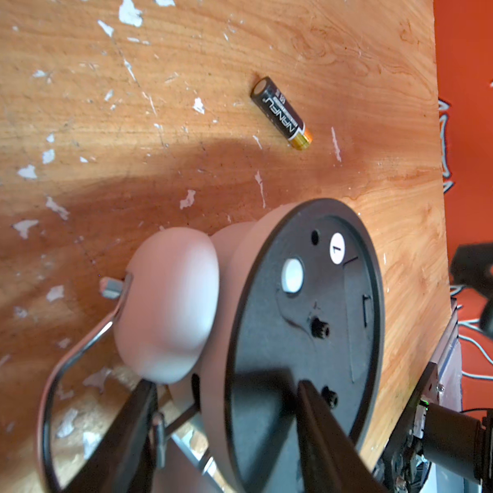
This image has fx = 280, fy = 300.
Query: Give the end-effector-frame move to the battery seen at (269, 98), all three parts. Answer in centimetres.
Result: 2.0 cm right, 8.4 cm up, 11.1 cm forward
